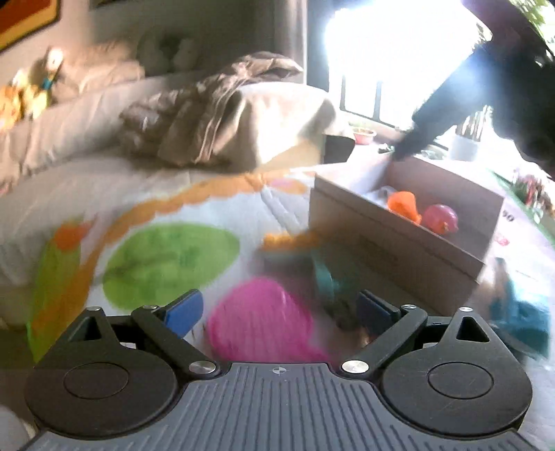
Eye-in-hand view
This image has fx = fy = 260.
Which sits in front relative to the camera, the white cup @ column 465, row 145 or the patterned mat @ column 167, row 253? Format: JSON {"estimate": "patterned mat"}
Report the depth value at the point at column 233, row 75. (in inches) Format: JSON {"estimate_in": 26.0}
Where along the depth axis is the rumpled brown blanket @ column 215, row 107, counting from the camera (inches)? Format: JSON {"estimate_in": 22.9}
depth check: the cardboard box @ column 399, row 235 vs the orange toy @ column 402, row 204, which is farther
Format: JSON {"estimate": "orange toy"}
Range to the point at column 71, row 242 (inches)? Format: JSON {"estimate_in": 15.7}
